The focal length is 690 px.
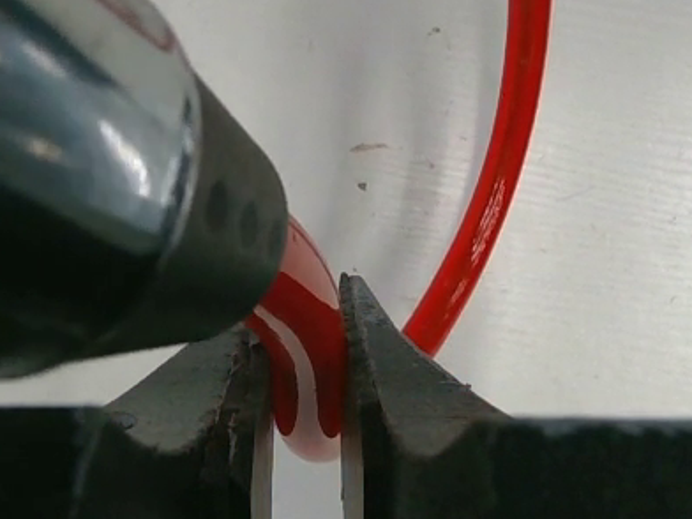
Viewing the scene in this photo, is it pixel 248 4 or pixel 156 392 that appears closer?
pixel 156 392

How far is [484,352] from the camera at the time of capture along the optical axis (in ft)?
0.937

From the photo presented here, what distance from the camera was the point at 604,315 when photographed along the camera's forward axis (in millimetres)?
280

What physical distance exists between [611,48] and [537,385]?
0.139 meters

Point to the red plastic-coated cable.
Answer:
[521, 45]

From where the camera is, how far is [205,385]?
0.286 ft

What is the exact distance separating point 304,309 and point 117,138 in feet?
0.176

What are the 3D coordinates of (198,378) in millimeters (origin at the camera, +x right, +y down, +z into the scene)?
(-19, 15, 89)

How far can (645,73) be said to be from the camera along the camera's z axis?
0.911 ft

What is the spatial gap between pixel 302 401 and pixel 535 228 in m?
0.190

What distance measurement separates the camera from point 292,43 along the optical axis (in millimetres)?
294

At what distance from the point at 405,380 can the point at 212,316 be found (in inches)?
1.17

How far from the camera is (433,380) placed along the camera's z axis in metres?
0.091

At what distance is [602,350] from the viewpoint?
280mm

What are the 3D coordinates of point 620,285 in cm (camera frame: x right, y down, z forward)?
(10.8, 1.0, 27.9)

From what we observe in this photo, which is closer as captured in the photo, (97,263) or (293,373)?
(97,263)

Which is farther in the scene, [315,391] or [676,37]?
[676,37]

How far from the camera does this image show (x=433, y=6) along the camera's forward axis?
0.942 feet
